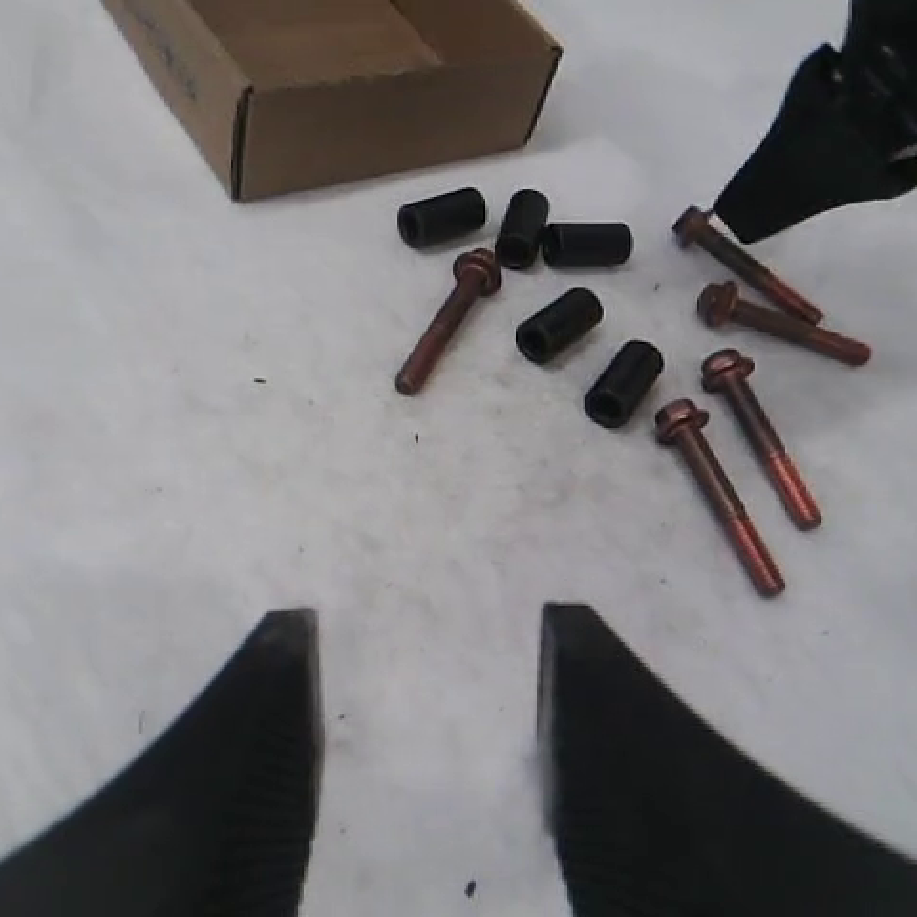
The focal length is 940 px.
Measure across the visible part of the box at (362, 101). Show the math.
True span ≈ 16.6 cm
Opposite edges: (163, 101), (545, 101)
Apparent span = 545 − 163 = 382 px
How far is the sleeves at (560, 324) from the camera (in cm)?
38.2
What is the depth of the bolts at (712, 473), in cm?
31.9
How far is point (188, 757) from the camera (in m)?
0.083
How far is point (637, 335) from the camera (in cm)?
38.5
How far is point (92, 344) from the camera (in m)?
0.318
